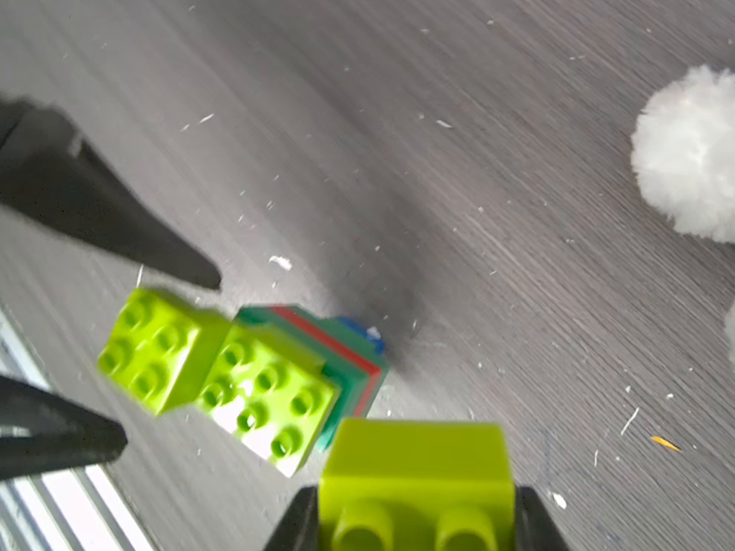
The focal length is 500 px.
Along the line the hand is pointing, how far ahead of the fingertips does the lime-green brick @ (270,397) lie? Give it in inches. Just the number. 3.0
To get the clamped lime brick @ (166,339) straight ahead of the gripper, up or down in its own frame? down
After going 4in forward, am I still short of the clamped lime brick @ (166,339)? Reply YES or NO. NO.
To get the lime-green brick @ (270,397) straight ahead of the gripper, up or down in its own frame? down
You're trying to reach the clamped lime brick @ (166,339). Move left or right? left
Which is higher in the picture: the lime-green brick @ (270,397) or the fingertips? The lime-green brick @ (270,397).
